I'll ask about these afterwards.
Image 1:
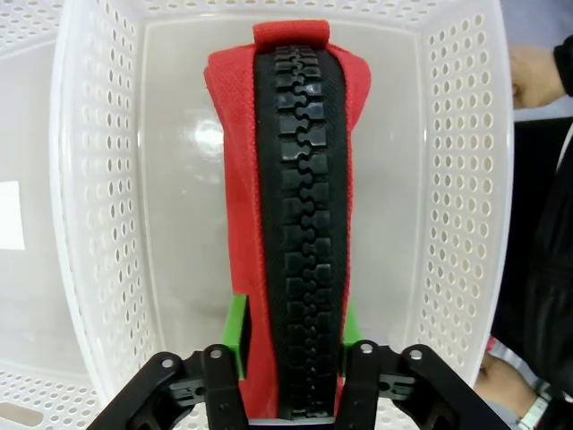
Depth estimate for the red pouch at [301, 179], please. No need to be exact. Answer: Approx. 10 centimeters.
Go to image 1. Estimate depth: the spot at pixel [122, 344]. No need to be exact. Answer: Approx. 16 centimeters.
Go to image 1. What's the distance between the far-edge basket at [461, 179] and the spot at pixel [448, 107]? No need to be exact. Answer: Approx. 5 centimeters.
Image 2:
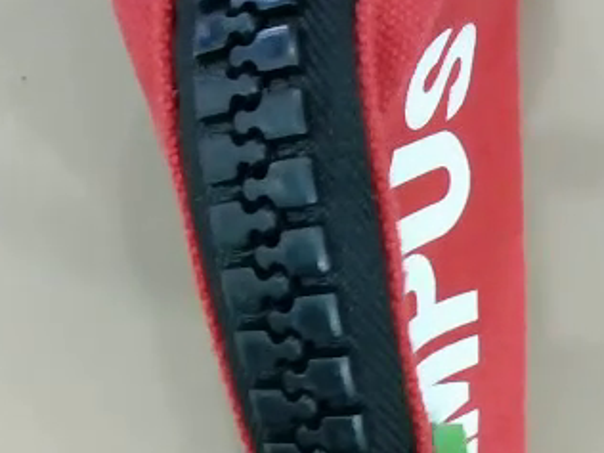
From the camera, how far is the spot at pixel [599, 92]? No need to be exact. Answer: Approx. 16 centimeters.
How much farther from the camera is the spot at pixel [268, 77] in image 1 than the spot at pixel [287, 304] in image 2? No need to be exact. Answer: 3 centimeters.
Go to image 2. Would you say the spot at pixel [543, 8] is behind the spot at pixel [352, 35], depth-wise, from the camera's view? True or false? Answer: True.
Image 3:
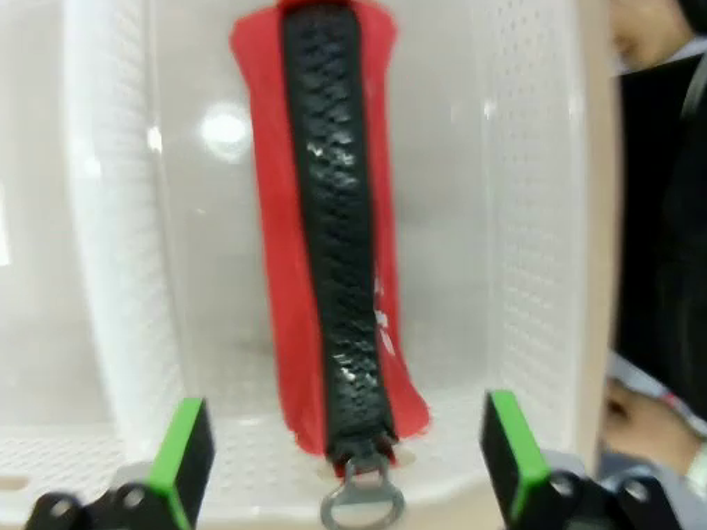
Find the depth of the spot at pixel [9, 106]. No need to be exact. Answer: Approx. 23 centimeters.
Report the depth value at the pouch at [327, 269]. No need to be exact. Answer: Approx. 17 centimeters.
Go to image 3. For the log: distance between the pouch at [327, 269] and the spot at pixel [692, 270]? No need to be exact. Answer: Approx. 31 centimeters.
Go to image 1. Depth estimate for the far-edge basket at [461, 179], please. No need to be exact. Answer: Approx. 17 centimeters.
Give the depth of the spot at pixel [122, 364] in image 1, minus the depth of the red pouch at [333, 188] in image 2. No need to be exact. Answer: 8 centimeters.
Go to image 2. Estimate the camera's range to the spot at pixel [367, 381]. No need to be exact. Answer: Approx. 7 centimeters.
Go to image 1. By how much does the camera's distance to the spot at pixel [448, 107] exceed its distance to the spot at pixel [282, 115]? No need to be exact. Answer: Approx. 8 centimeters.
